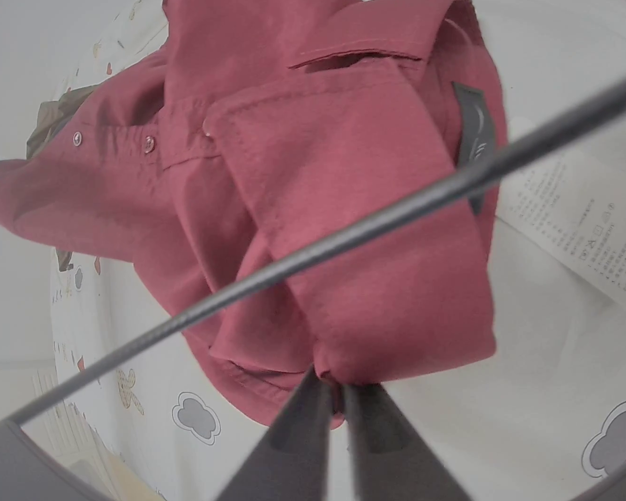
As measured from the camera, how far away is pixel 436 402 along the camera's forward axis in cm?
9.1

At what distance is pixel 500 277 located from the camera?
0.272 ft

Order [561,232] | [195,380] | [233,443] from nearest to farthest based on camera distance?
1. [561,232]
2. [233,443]
3. [195,380]

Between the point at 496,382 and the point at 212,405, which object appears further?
the point at 212,405

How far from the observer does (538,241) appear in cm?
7.5

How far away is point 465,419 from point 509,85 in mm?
159

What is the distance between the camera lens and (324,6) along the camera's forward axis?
81 millimetres

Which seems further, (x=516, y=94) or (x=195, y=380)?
(x=195, y=380)

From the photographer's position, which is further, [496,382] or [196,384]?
[196,384]

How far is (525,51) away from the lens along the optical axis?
0.241 ft

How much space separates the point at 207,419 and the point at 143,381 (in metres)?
0.116

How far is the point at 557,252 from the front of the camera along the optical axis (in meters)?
0.071

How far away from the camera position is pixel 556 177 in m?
0.071

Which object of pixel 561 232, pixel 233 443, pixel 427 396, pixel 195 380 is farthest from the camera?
pixel 195 380

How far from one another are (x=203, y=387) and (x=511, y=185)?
228 mm

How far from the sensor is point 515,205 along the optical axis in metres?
0.080

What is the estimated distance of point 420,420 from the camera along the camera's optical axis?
0.094 meters

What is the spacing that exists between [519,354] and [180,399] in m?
0.238

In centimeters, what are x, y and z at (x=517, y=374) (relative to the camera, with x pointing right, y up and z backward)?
(8.3, -5.4, -7.5)

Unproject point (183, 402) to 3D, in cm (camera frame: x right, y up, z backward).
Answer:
(-11.1, -12.8, -17.8)

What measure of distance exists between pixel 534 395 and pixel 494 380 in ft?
0.067

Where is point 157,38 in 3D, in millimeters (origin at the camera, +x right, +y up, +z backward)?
(-340, 425, -355)

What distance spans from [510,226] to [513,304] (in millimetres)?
32
